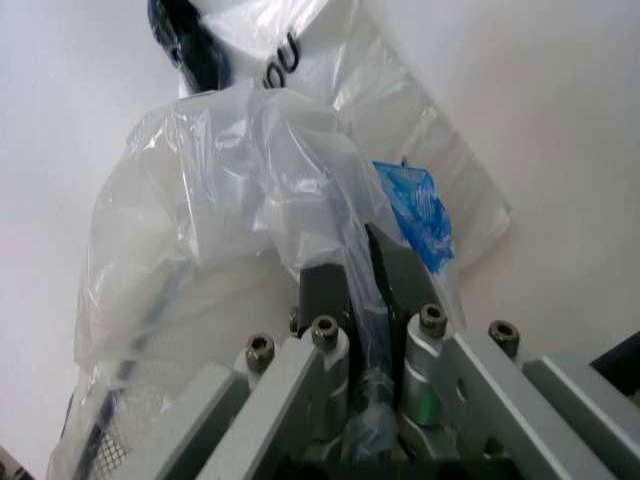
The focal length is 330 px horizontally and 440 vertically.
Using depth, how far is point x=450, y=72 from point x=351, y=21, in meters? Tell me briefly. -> The Euclidean distance from point x=450, y=72 to point x=351, y=21 measures 0.107 m.
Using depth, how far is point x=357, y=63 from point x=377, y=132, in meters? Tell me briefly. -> The Euclidean distance from point x=357, y=63 to point x=377, y=132 measures 0.055 m.
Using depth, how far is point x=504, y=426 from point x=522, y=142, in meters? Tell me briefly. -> The Euclidean distance from point x=504, y=426 to point x=522, y=142 measures 0.338 m.
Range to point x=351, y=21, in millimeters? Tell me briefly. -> Point x=351, y=21 appears at a camera distance of 317 mm.
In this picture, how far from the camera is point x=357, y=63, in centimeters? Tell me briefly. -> Looking through the camera, point x=357, y=63 is about 32.7 cm away.
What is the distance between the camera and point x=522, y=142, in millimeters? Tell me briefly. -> Point x=522, y=142 appears at a camera distance of 334 mm.
